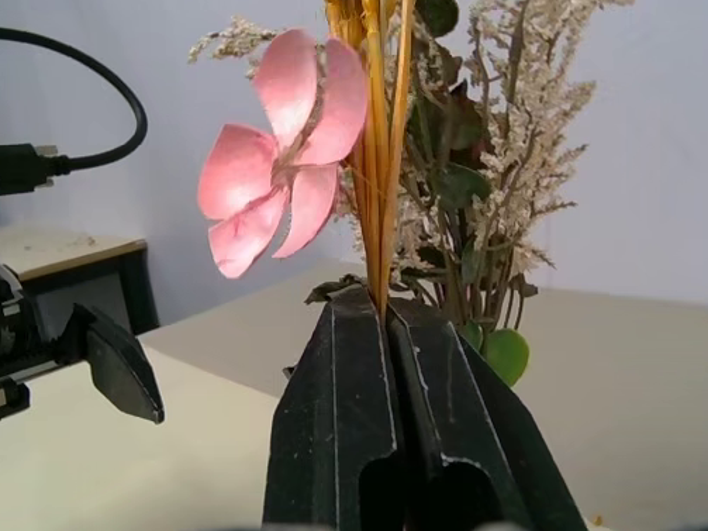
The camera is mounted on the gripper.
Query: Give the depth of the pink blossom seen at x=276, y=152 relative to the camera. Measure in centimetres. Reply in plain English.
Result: 9.2 centimetres or so.
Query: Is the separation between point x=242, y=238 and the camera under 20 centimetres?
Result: Yes
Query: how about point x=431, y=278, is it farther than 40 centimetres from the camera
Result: No
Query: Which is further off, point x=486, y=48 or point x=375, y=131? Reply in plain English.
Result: The more distant is point x=486, y=48.
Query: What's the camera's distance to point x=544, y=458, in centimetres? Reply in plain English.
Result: 6.5 centimetres from the camera.
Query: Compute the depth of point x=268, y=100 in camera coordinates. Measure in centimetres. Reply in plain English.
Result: The camera is 8.9 centimetres from point x=268, y=100.
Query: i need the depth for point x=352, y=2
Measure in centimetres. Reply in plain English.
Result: Point x=352, y=2 sits about 9.9 centimetres away.
